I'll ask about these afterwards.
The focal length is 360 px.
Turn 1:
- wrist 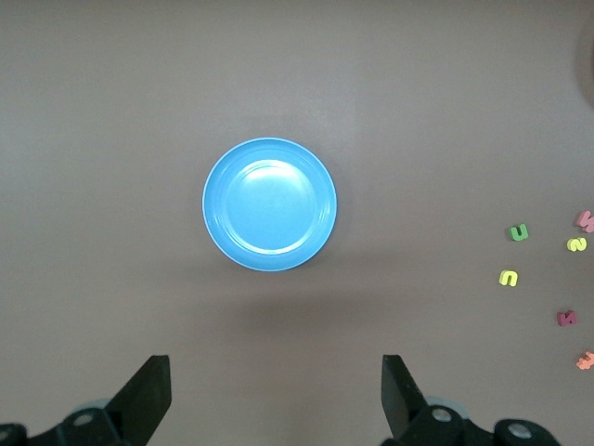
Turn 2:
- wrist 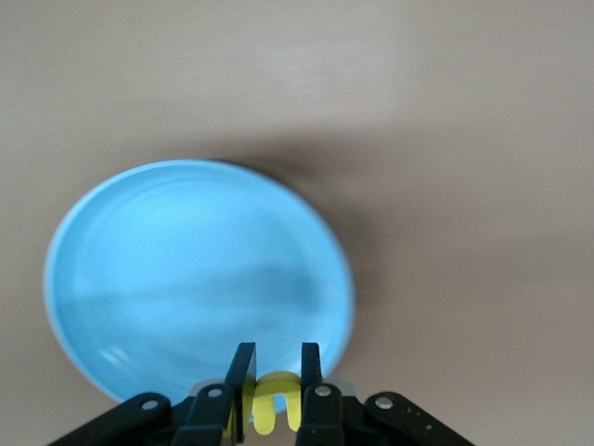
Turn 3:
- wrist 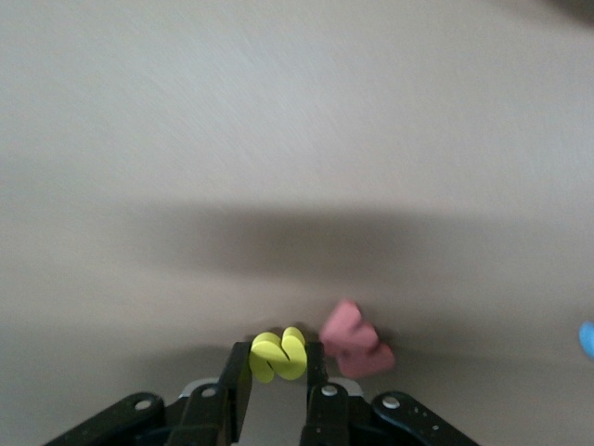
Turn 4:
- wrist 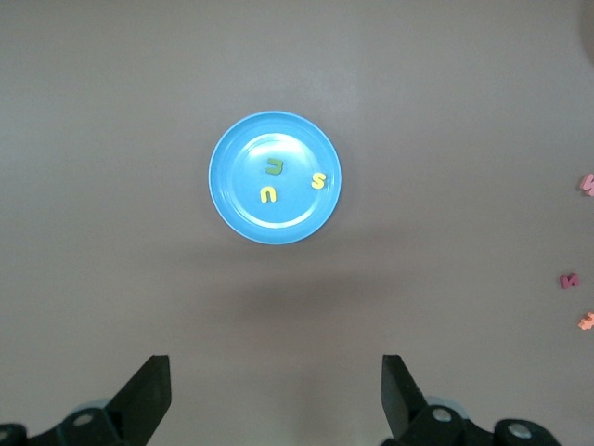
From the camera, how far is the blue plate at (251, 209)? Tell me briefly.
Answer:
55.9 cm from the camera.
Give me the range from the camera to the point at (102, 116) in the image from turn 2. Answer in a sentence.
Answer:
It's about 21.8 cm away.
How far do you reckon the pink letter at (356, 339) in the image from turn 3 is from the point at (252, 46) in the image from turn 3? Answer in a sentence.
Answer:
They're about 13.4 cm apart.
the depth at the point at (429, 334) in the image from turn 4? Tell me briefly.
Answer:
Maybe 60.6 cm.
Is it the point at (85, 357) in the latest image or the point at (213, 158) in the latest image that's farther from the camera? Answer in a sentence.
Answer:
The more distant is the point at (85, 357) in the latest image.
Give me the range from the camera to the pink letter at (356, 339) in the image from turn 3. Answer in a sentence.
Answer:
That's 16.3 cm.
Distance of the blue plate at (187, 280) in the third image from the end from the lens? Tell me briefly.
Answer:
Roughly 24.8 cm.
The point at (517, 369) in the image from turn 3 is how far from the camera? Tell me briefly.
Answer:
17.6 cm from the camera.
